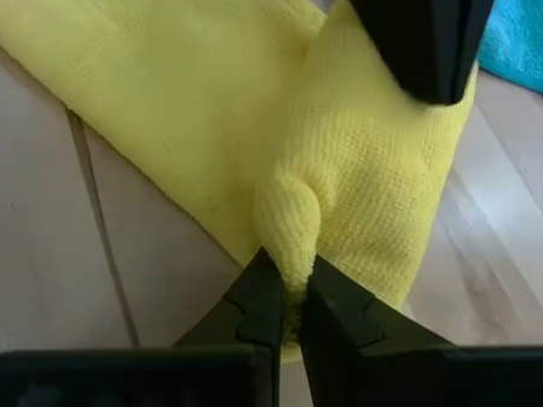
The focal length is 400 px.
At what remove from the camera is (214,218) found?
12.0 cm

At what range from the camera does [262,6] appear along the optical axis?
0.149 m

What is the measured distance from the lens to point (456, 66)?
0.106 meters

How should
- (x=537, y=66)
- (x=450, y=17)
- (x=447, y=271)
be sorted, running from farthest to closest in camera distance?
(x=537, y=66)
(x=447, y=271)
(x=450, y=17)

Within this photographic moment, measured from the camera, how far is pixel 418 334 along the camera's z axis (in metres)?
0.063

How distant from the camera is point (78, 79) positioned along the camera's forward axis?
123 mm

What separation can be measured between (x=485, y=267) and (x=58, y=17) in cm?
17.8

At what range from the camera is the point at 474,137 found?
0.598ft

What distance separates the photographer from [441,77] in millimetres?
105

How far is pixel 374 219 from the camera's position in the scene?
0.360 ft

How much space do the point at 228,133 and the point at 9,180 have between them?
0.215 feet

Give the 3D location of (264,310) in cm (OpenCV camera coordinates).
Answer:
(-0.1, 1.9, 6.9)

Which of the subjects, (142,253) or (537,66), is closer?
(142,253)

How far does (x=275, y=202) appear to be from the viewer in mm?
98

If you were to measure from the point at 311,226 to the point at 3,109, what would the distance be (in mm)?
98

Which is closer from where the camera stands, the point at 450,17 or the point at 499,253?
the point at 450,17

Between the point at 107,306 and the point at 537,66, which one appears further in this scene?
the point at 537,66

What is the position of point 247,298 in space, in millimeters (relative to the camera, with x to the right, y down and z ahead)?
(-5, 18, 74)

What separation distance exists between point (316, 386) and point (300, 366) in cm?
3.4

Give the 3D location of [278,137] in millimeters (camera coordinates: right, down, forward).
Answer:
(2, -18, 111)

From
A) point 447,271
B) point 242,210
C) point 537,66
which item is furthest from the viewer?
point 537,66
